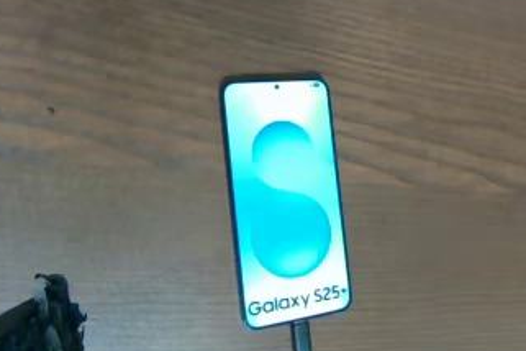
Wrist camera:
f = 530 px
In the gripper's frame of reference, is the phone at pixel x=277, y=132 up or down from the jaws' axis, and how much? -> down by 7.4 cm
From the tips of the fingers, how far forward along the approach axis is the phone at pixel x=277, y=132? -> approx. 24.4 cm
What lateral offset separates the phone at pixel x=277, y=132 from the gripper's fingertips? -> left by 2.8 cm
